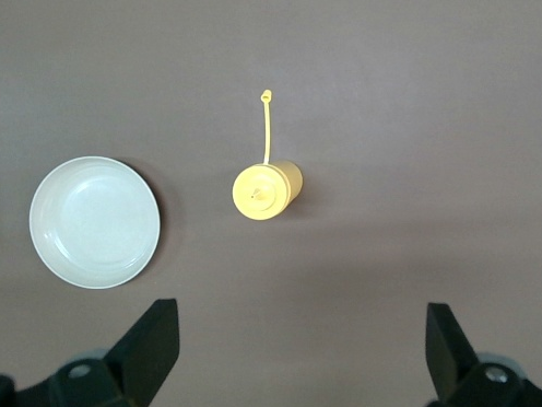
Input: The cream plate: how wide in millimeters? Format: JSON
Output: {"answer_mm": 194}
